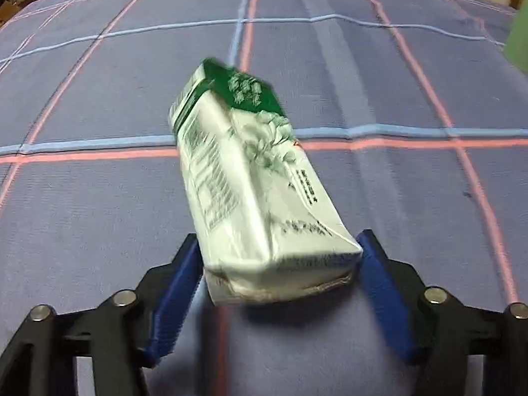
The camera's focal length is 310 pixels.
9.3 centimeters of clearance, enough for the green-and-white carton near column 273, row 234?
Answer:
Yes
Which sits closer to the camera, the purple plaid cloth near column 431, row 144 or the green-and-white carton near column 273, row 234, in this frame?
Answer:
The green-and-white carton
